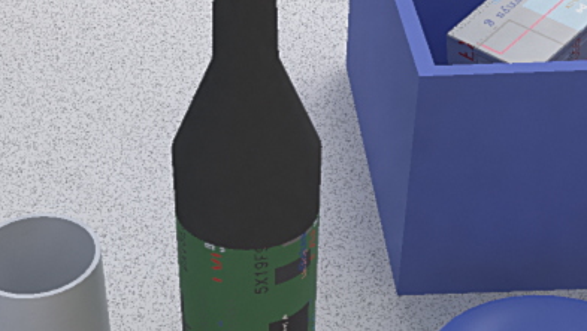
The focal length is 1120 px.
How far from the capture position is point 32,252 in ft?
2.181

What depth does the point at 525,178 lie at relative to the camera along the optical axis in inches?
27.64

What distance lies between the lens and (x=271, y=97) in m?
0.528

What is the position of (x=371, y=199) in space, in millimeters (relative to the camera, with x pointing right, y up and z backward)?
(57, -25, -838)

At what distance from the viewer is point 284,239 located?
0.558m

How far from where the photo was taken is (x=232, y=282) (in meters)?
0.568

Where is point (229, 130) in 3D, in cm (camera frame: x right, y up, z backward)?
(-3.0, 1.7, -52.8)

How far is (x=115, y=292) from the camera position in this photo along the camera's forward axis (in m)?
0.748

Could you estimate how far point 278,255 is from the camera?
1.845ft

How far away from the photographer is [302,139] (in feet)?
1.785

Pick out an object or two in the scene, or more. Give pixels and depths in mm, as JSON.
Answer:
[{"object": "bottle", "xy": [248, 206], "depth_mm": 539}]
